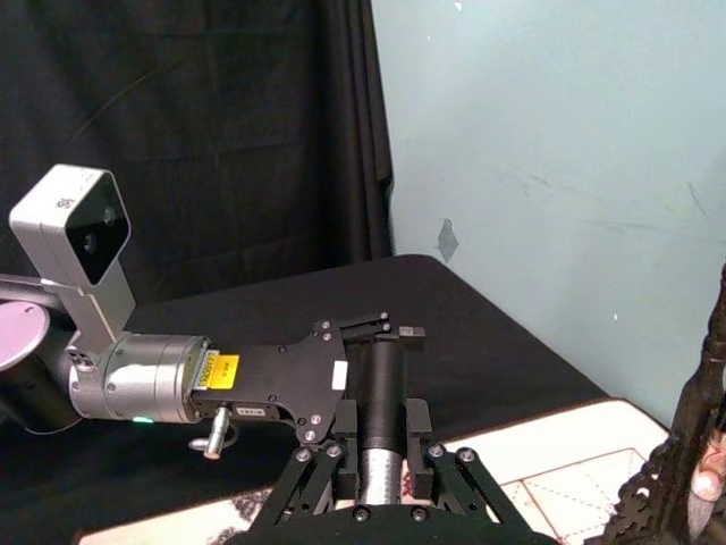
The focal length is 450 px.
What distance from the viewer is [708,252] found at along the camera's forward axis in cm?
32.5

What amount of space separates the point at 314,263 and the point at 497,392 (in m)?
0.593

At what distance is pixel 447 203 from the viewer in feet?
2.234

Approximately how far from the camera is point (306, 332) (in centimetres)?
55.6

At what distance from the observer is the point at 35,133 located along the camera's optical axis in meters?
0.664

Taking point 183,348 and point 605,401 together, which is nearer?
point 183,348

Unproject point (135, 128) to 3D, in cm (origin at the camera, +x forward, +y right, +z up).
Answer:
(72.1, -37.3, 23.5)

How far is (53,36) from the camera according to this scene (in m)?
0.634

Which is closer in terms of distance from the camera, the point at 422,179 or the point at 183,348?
the point at 183,348

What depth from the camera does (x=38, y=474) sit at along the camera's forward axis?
413mm

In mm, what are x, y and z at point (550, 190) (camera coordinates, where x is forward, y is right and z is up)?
(461, 194, 86)

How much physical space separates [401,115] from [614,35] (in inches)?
17.23

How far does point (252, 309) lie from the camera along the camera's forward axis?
0.616m

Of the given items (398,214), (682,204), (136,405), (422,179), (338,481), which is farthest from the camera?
(398,214)

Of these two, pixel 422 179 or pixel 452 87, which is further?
pixel 422 179

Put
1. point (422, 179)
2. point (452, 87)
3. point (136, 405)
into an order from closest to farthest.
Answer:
point (136, 405)
point (452, 87)
point (422, 179)

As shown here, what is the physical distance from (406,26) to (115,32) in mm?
441

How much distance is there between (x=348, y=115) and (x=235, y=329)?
0.443 metres

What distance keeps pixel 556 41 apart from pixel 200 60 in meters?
0.564

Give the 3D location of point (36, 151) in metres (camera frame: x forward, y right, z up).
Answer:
(0.673, -0.500, 0.186)

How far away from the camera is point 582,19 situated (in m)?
0.384

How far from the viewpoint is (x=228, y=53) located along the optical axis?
743 millimetres

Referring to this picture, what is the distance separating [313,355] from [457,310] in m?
0.310
